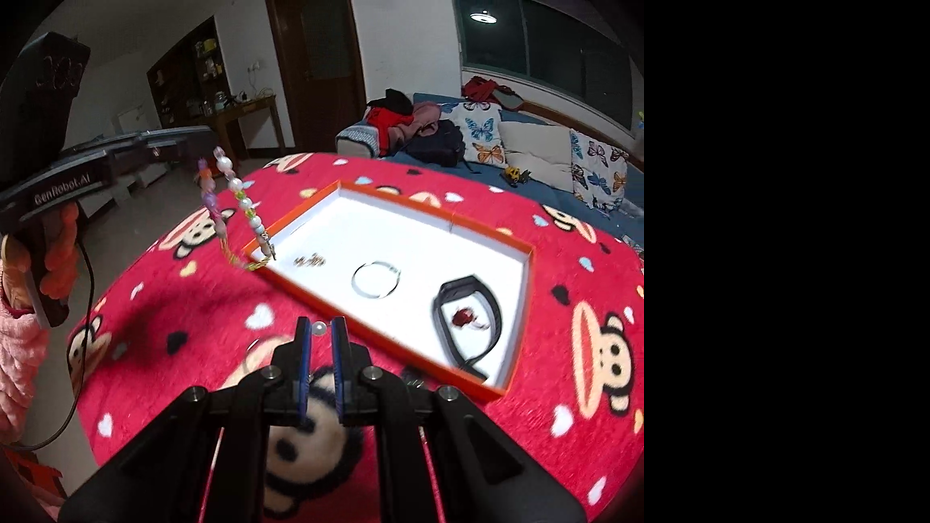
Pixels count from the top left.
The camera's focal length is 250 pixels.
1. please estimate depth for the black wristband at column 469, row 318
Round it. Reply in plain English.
That's 0.19m.
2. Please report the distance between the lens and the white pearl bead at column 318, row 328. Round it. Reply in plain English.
Its depth is about 0.13m.
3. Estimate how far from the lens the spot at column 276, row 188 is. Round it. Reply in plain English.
Looks like 0.46m.
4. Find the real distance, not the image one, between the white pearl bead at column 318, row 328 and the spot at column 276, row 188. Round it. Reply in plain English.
They're about 0.38m apart.
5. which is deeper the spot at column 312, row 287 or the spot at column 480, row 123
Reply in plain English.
Farther: the spot at column 480, row 123
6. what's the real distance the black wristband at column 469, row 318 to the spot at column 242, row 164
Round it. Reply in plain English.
Close to 3.07m.
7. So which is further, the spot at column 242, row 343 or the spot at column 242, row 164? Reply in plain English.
Farther: the spot at column 242, row 164
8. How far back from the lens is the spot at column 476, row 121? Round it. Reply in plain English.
The camera is 1.17m from the spot at column 476, row 121.
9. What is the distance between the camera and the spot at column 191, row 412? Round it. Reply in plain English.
Looks like 0.06m.
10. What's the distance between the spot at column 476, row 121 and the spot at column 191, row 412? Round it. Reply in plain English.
My estimate is 1.78m.
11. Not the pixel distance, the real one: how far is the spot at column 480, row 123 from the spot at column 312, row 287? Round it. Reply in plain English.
They're about 1.64m apart.
